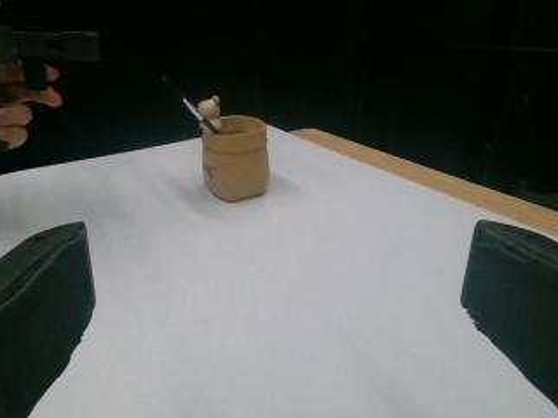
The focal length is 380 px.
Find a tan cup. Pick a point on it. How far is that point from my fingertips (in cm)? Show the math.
Where the fingertips would meet: at (271, 230), depth ≈ 11.2 cm
Tan cup: at (236, 148), depth ≈ 39.5 cm
Forward = object depth − fingertip depth = 39.5 − 11.2 = 28.3 cm
Right of the fingertips ≈ -1.4 cm
Down from the fingertips ≈ -6.9 cm
Distance = √(forward² + right² + down²) = √(28.3² + (-1.4)² + (-6.9)²) = 29.2 cm
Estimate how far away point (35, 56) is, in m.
0.341
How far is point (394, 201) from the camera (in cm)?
41.5
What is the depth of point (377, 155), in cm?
59.2
